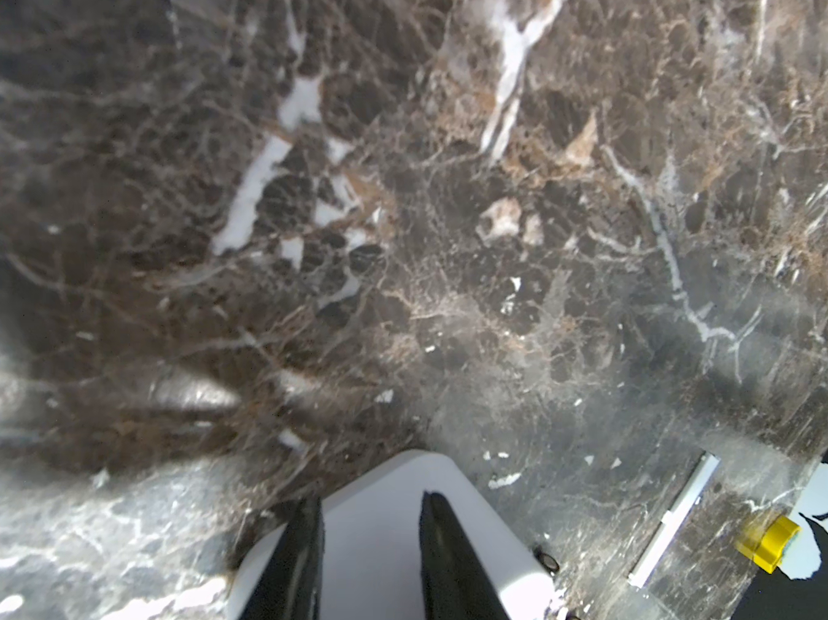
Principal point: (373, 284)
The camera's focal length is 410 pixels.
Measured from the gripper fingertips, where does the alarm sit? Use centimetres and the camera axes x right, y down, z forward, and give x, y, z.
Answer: (0.2, 1.1, 0.1)
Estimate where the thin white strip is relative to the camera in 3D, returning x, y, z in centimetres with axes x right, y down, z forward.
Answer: (20.3, 14.8, 27.1)
